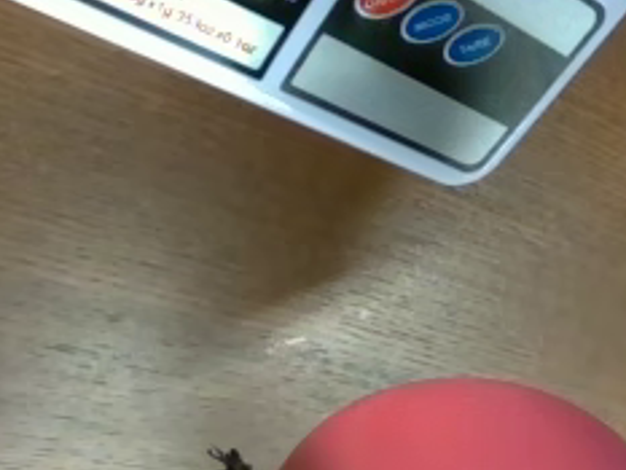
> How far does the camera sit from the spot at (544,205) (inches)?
11.2 in
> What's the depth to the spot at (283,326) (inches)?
10.7 in
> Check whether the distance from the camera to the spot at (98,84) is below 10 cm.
nope
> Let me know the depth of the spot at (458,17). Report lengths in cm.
21.1 cm
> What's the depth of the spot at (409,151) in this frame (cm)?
23.3 cm
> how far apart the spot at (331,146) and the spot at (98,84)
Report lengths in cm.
6.7 cm
